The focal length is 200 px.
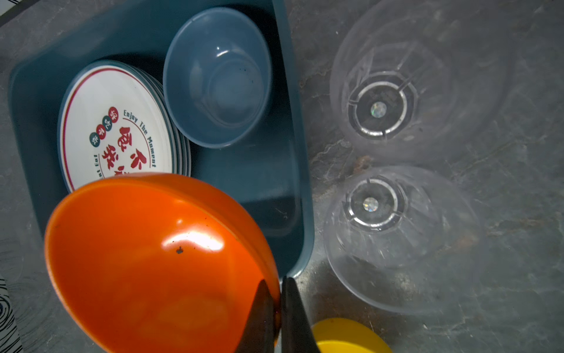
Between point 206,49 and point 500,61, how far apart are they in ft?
0.851

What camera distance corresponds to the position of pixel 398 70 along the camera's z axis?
0.180 m

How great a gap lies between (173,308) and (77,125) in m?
0.281

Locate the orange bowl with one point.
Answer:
[153,259]

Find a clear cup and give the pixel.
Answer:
(412, 91)

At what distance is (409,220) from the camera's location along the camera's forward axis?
19.2 centimetres

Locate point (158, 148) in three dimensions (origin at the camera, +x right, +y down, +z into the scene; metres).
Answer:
(-0.135, -0.028, 0.230)

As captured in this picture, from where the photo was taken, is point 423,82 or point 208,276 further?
point 423,82

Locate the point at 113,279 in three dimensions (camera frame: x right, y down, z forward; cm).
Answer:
(-9.2, 5.6, 11.3)

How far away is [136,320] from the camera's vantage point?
0.117 meters

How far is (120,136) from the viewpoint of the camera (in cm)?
25.0

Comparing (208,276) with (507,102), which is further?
(507,102)

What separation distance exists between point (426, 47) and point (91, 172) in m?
0.412

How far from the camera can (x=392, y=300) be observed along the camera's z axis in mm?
206

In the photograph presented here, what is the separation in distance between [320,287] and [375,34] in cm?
25.0

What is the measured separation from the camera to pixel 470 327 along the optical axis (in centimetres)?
18.8

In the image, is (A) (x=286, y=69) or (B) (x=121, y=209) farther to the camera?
(A) (x=286, y=69)

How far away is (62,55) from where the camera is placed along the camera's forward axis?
0.707 feet

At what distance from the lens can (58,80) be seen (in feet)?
0.803
